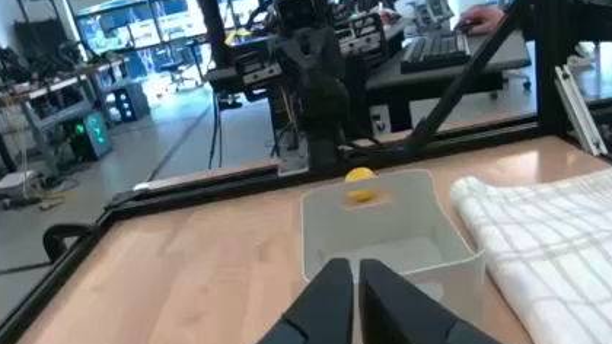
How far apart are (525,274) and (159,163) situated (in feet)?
13.041

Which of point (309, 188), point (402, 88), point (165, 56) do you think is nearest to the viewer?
point (309, 188)

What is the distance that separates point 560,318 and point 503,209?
0.622 feet

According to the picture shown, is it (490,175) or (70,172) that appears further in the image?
(70,172)

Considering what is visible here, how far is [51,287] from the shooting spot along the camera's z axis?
57.4 cm

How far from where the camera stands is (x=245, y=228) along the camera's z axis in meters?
0.644

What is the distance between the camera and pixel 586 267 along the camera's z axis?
384 millimetres

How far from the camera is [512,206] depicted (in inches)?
20.57

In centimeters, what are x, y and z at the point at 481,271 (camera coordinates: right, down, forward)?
(12.4, 7.1, 32.8)

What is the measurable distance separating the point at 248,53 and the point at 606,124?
1.835 feet

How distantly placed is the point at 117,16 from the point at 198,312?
5.050 m

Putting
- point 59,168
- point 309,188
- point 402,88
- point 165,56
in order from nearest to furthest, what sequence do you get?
point 309,188, point 402,88, point 59,168, point 165,56

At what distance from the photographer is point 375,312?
0.086 m

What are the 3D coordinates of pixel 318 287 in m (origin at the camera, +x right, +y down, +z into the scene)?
(0.002, 0.022, 0.087)

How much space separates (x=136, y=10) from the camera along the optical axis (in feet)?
15.992

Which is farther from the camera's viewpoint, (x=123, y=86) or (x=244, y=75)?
(x=123, y=86)

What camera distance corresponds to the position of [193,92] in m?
5.163

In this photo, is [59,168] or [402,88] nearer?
[402,88]

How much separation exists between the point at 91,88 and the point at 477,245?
199.55 inches

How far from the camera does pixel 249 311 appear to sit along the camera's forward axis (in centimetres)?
45.9

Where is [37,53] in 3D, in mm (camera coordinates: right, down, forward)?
(-2465, -1083, 4412)

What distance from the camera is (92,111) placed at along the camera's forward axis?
15.307 ft

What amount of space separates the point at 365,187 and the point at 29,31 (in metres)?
4.909
